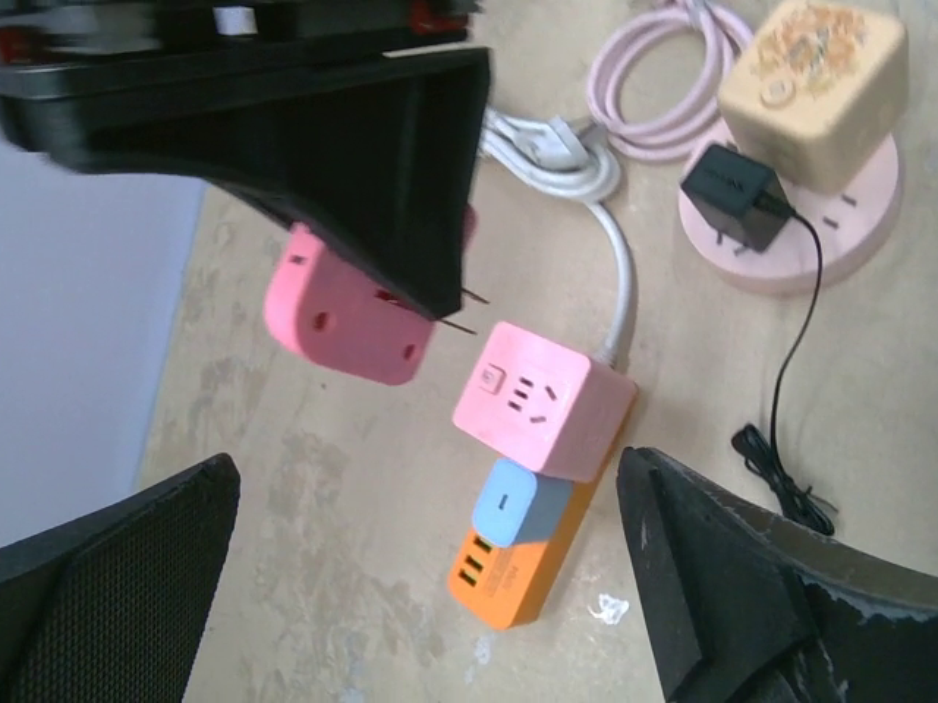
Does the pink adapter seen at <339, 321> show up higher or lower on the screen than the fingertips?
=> The pink adapter seen at <339, 321> is higher in the photo.
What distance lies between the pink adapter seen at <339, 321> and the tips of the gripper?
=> The separation between the fingertips and the pink adapter seen at <339, 321> measures 55 mm.
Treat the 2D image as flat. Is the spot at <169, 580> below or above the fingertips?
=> In the 2D image, the spot at <169, 580> is below the fingertips.
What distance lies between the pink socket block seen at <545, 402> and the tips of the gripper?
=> The separation between the fingertips and the pink socket block seen at <545, 402> measures 153 mm.
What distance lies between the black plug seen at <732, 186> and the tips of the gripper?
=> The separation between the fingertips and the black plug seen at <732, 186> measures 205 mm.
